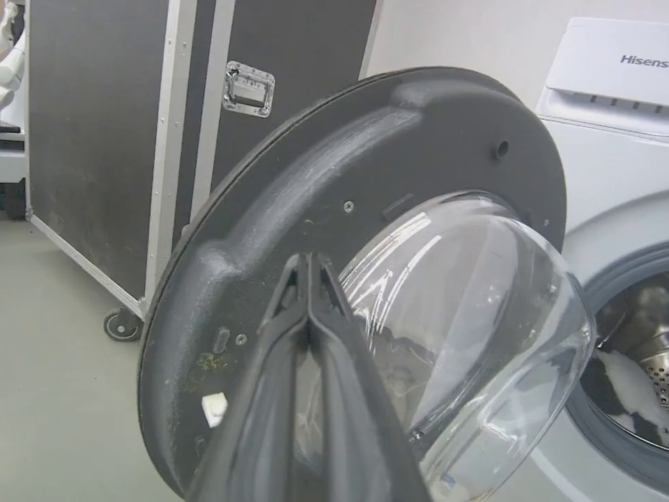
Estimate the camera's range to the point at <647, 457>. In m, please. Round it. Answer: around 0.47 m
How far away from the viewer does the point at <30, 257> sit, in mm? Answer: around 1183 mm
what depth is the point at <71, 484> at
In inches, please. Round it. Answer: around 22 in
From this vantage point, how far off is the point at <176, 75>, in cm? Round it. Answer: around 56 cm
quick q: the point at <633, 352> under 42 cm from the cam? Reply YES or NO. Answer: NO
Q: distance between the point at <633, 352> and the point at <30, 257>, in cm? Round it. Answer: around 184 cm
